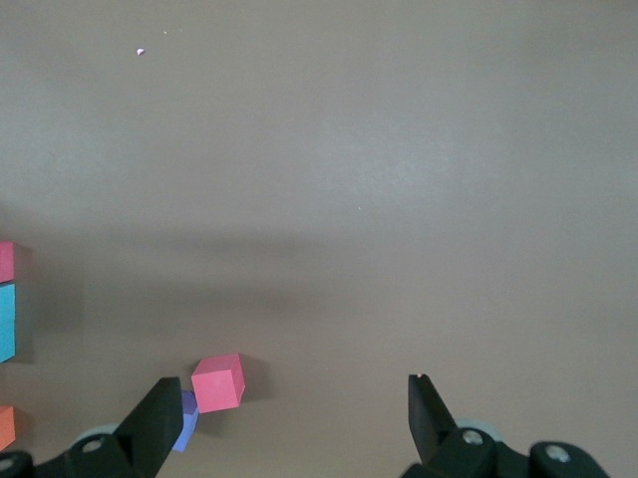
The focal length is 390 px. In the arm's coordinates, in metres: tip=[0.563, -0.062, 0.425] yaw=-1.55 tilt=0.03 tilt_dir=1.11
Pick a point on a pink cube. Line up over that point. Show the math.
Pink cube: at (217, 375)
Where the gripper would land: (319, 251)
Offset right in the picture ≈ -0.148 m
Offset up in the picture ≈ -0.170 m
Picture right, in the arm's axes = (cos(yaw), sin(yaw)) = (cos(-1.55), sin(-1.55)) = (0.021, -1.000)
Picture up, in the arm's axes = (-sin(yaw), cos(yaw)) = (1.000, 0.021)
Move = offset right × picture right + offset up × picture up = -0.148 × (0.021, -1.000) + (-0.170) × (1.000, 0.021) = (-0.173, 0.144) m
Target = tip + move = (0.563, -0.062) + (-0.173, 0.144) = (0.390, 0.082) m
Distance to move = √((-0.173)² + 0.144²) = 0.225 m
Lined up before the move (within 0.02 m)? 0.225 ≥ 0.02, so no
